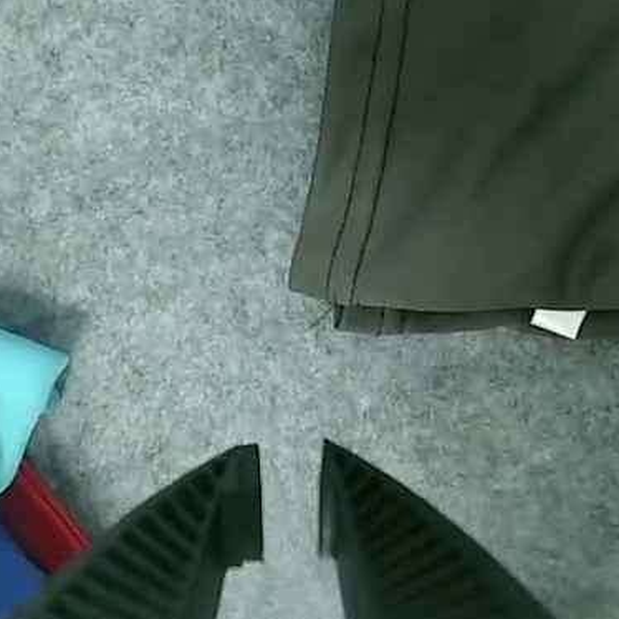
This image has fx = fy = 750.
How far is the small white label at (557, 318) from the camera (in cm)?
22.8
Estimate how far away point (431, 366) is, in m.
0.226
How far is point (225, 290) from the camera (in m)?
0.220
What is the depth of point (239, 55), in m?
0.204
